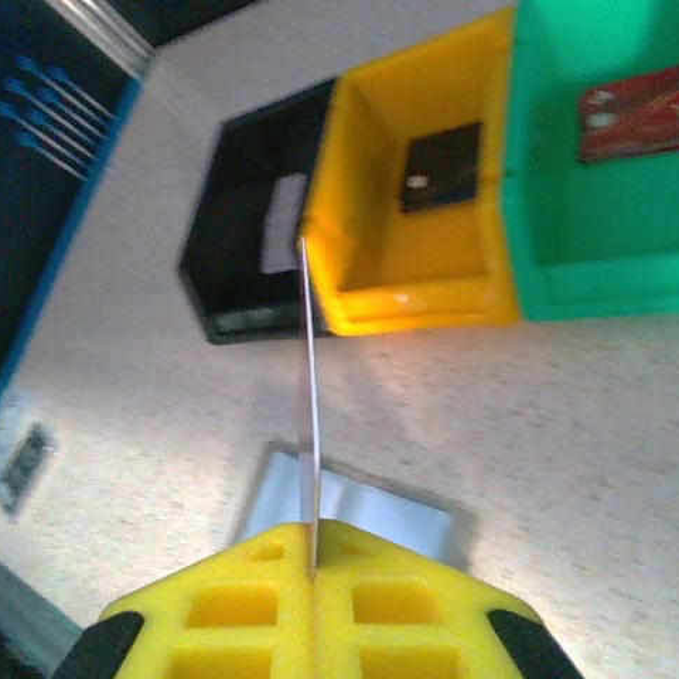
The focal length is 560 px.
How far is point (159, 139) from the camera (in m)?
0.70
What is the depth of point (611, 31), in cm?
30.2
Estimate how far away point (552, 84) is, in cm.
32.1
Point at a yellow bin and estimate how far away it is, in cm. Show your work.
Position in the image: (392, 269)
Endpoints: (407, 48), (411, 328)
Span in pixels = sqrt((411 - 407)^2 + (328 - 48)^2) = 280 px
Real span ≈ 18.0 cm
Distance from the camera = focal length * real span / span in pixels = 560 * 18.0 / 280 = 36.0 cm
